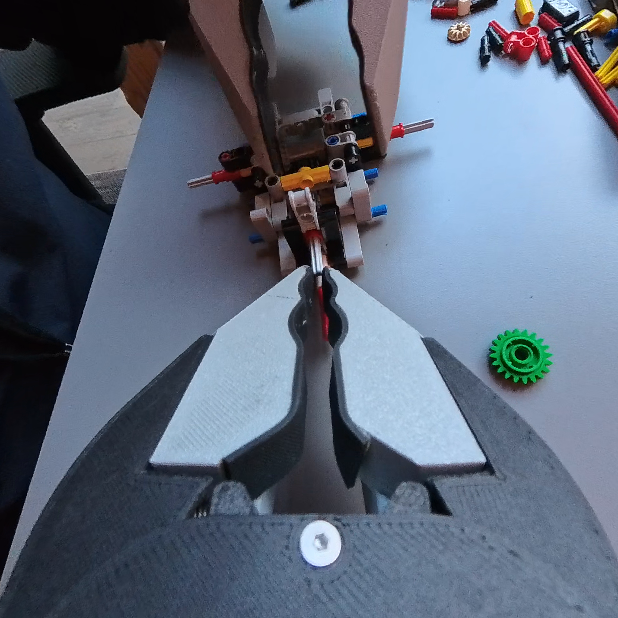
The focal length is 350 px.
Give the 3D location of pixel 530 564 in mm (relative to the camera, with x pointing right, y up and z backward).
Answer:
(31, -35, -48)

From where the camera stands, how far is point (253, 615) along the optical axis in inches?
1.73

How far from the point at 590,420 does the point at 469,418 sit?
0.089 m

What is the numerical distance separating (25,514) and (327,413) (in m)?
0.157

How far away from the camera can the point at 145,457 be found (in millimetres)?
67

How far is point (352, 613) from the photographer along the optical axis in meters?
0.044

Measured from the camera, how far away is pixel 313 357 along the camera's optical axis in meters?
0.162

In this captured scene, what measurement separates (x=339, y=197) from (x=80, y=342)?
0.546 ft

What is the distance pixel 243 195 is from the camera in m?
0.208

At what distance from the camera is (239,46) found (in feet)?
0.428

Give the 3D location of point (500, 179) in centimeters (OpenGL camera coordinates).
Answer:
(9.4, 6.4, -16.6)

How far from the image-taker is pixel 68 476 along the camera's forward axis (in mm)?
64

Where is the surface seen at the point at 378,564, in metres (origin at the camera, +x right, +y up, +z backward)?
(0.010, -0.035, -0.048)

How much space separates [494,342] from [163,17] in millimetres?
337

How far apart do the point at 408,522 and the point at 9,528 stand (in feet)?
1.044

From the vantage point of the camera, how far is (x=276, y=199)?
172 millimetres

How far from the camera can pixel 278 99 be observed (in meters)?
0.226

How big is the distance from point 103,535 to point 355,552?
39mm
